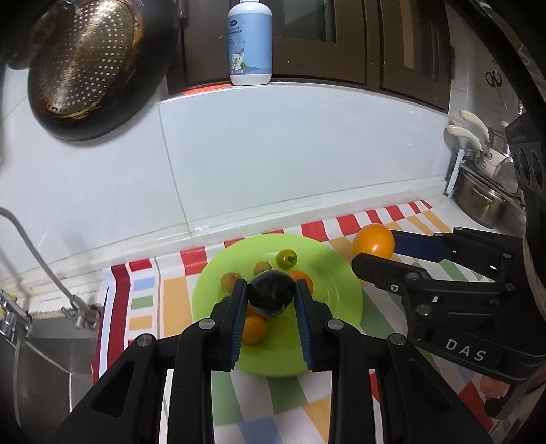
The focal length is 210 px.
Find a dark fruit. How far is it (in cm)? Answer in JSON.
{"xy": [272, 290], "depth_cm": 10.7}
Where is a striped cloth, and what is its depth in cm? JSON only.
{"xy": [148, 298], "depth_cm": 26.9}
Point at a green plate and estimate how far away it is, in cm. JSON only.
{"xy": [277, 356], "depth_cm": 19.8}
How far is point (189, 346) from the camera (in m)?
0.061
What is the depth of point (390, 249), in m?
0.132
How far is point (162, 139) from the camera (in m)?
0.223
